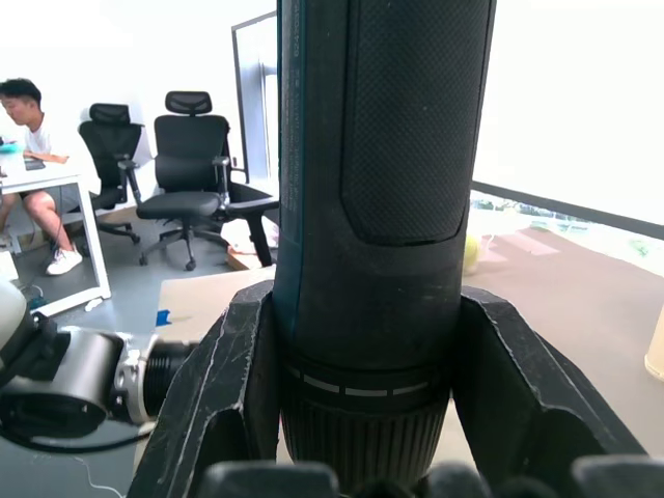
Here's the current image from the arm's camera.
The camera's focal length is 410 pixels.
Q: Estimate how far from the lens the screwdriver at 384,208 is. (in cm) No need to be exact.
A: 6
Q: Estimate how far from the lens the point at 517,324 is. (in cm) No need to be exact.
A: 7
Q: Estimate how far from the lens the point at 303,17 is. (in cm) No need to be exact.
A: 6
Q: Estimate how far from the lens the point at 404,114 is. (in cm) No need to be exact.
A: 6
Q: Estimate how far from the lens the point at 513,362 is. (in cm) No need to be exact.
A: 6
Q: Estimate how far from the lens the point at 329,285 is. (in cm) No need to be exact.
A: 7
